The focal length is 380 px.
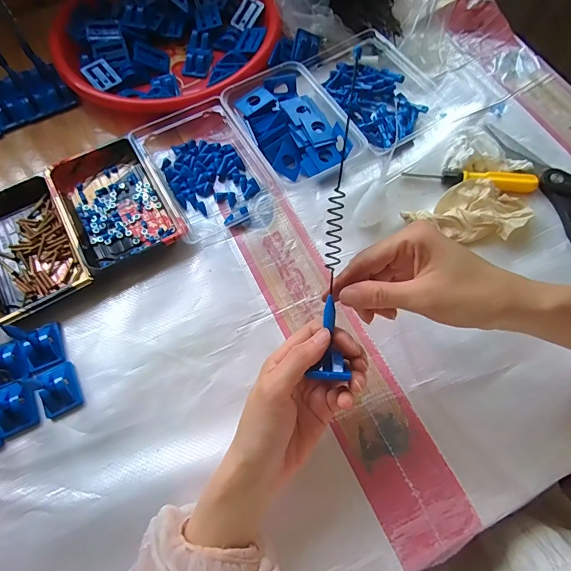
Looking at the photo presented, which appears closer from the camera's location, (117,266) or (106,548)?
(106,548)

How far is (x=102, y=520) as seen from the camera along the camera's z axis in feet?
1.048

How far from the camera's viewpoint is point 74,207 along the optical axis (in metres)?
0.443

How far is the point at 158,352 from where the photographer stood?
1.238 feet

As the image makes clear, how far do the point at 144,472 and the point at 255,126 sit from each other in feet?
1.251

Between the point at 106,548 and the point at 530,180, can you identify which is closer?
the point at 106,548

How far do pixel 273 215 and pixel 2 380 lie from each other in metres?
0.312

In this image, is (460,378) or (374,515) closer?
(374,515)

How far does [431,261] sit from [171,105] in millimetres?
383

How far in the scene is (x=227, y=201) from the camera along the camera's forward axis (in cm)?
44.8

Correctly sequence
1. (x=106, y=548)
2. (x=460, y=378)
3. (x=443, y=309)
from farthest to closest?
(x=460, y=378) > (x=106, y=548) > (x=443, y=309)

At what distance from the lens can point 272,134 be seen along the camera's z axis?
1.488 feet

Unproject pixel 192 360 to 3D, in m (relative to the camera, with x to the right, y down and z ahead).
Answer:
(-0.090, 0.073, 0.374)

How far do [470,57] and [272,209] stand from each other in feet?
1.192

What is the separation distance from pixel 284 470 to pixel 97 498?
168 mm

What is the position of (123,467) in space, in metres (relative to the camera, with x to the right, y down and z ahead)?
(-0.142, 0.160, 0.337)

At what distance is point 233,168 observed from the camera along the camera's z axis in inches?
17.87

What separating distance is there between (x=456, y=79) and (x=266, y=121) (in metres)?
0.273

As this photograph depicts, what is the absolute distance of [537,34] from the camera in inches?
50.78

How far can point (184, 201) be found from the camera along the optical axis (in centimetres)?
44.6

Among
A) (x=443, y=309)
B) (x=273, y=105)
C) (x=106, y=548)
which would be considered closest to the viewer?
(x=443, y=309)

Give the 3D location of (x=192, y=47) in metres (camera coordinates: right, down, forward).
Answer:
(-0.131, -0.336, 0.541)

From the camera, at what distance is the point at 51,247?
1.392 feet
